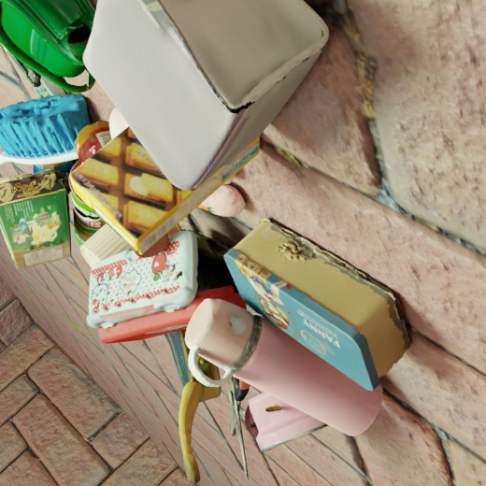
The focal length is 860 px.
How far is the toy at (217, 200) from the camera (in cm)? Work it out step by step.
Opposite edges: (108, 126), (243, 211)
Physical span: about 15.8 cm
Span in the image = sqrt((243 - 108)^2 + (211 - 126)^2) = 160 px
Distance = focal length * physical span / span in the image = 860 * 15.8 / 160 = 84.9 cm
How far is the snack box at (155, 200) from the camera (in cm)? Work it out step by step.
Opposite edges: (134, 251), (259, 140)
Physical span: about 13.9 cm
Span in the image = sqrt((259 - 134)^2 + (251 - 140)^2) = 167 px
Distance = focal length * physical span / span in the image = 860 * 13.9 / 167 = 71.6 cm
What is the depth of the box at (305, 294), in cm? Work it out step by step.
Opposite edges: (236, 244), (401, 358)
Physical span: about 18.0 cm
Span in the image = sqrt((401 - 236)^2 + (358 - 244)^2) = 201 px
Distance = focal length * physical span / span in the image = 860 * 18.0 / 201 = 77.0 cm
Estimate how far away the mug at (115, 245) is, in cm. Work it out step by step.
Opposite edges: (79, 250), (179, 229)
Physical span: about 13.1 cm
Span in the image = sqrt((179 - 79)^2 + (250 - 229)^2) = 102 px
Distance = focal length * physical span / span in the image = 860 * 13.1 / 102 = 110.5 cm
